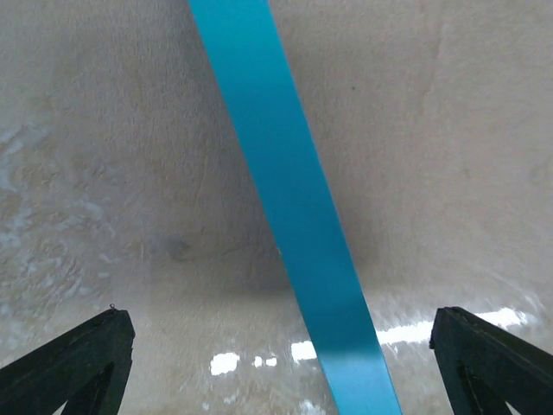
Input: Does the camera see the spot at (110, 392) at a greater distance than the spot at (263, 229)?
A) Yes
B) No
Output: B
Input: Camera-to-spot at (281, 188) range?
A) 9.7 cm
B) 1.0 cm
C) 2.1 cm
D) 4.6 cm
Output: A
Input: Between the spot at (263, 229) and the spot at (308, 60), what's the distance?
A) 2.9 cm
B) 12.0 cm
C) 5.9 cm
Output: C
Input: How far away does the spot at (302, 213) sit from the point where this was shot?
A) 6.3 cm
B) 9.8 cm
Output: B
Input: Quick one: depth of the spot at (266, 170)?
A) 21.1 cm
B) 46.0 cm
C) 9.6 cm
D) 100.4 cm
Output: C
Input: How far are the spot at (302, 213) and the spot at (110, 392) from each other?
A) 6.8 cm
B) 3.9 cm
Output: A
